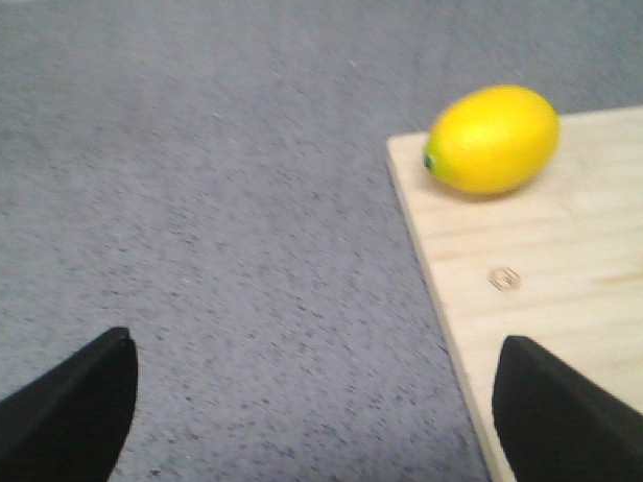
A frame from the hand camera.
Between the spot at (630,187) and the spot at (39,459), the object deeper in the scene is the spot at (630,187).
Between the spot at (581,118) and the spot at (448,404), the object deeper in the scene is the spot at (581,118).
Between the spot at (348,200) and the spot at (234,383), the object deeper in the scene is the spot at (348,200).
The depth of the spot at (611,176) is 35cm.
